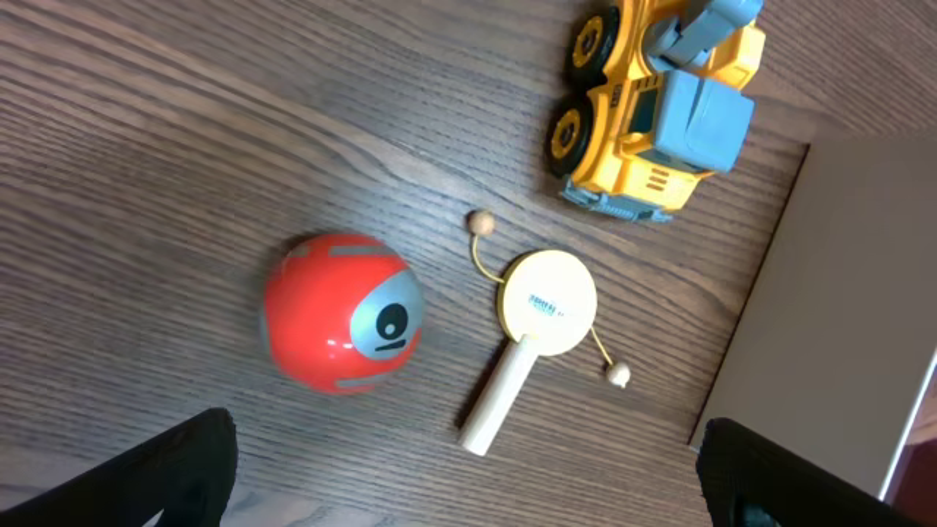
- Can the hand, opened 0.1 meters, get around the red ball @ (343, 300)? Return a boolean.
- True
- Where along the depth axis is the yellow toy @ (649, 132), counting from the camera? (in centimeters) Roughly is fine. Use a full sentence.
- The camera is separated from the yellow toy @ (649, 132) by 18 centimeters.
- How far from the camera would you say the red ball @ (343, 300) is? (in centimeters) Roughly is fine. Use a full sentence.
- From the lens, the red ball @ (343, 300) is about 15 centimeters away.
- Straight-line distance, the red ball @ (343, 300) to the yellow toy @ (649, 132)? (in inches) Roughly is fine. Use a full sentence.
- The distance separating the red ball @ (343, 300) and the yellow toy @ (649, 132) is roughly 5 inches.
